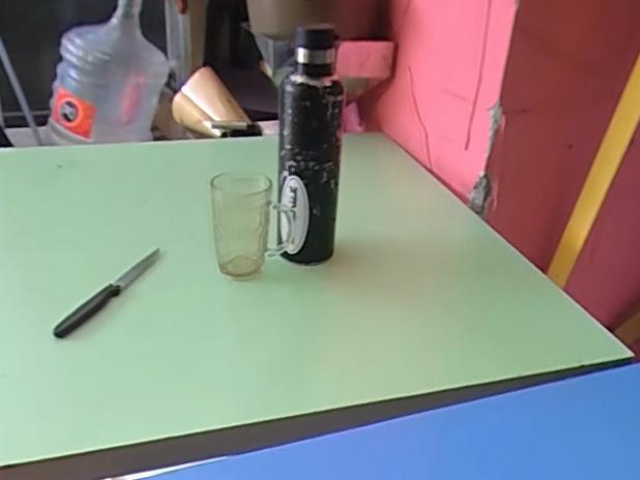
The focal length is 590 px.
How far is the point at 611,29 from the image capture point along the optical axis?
887mm

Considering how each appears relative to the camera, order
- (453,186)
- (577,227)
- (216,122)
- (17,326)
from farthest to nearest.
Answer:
(17,326) → (216,122) → (453,186) → (577,227)

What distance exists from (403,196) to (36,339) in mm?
950

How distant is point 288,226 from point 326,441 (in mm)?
310

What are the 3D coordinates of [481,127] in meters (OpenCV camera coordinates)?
(0.280, -0.195, 1.034)

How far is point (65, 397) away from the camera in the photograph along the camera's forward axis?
1.55 meters

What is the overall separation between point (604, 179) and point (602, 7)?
0.891ft

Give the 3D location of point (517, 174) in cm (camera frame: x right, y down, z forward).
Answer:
(33.7, -11.2, 101.7)

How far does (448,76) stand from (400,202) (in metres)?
0.29

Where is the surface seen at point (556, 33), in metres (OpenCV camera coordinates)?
(0.347, -0.303, 0.871)

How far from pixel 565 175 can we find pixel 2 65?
6.809 ft

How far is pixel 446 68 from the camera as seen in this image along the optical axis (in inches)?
46.59

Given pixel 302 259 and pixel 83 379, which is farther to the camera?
pixel 83 379

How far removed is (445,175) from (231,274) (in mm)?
526

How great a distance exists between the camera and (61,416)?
1.57 m

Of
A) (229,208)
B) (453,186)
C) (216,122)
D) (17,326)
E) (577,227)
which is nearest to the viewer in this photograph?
(229,208)

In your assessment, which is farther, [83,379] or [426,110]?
[83,379]

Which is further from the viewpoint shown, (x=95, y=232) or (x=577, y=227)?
(x=95, y=232)

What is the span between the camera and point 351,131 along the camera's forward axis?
128.8 cm

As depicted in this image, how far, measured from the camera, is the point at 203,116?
130.4cm

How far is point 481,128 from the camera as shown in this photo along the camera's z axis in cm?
103.9

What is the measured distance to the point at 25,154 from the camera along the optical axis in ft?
3.49

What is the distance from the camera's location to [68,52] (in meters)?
1.48
